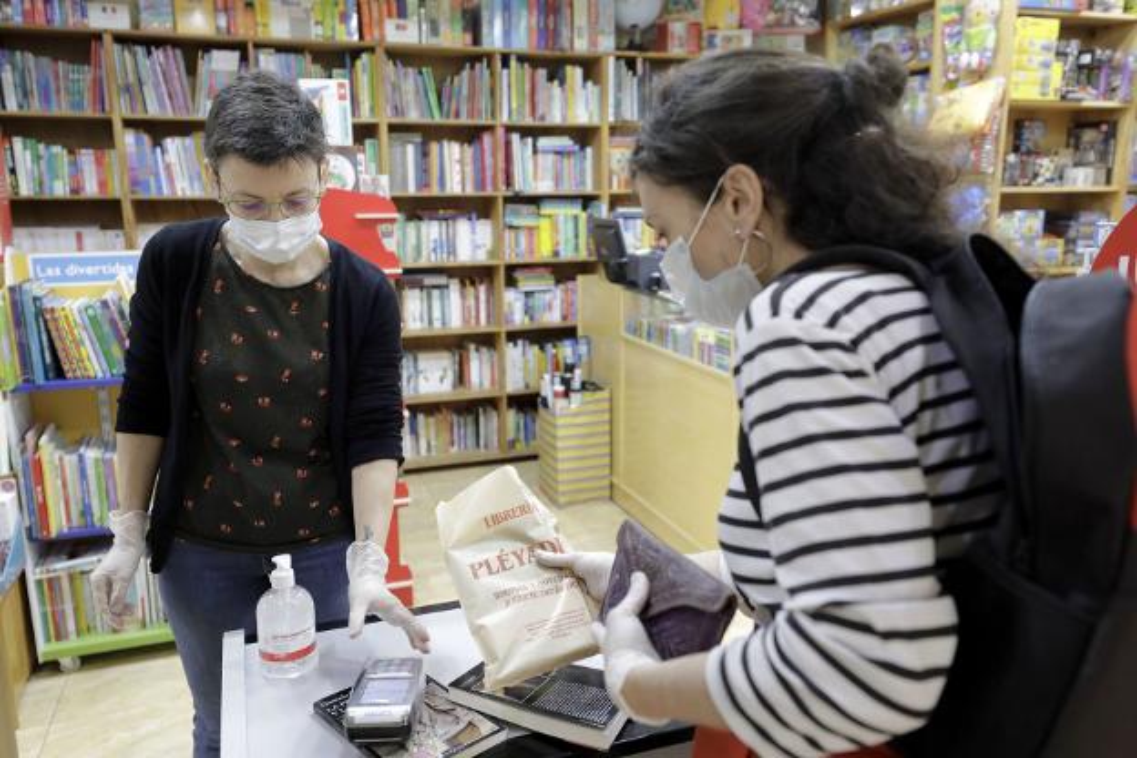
Q: Next, the distance between the eyeglasses seen at (x=268, y=206) and the white face mask seen at (x=709, y=290).
A: 0.80m.
Q: Next, the distance between the hand sanitizer bottle seen at (x=286, y=625) and the white latex glove seen at (x=625, y=644).
A: 0.57m.
Q: Next, the distance between the purple wallet seen at (x=671, y=594) and the point at (x=1101, y=494).
A: 0.50m.
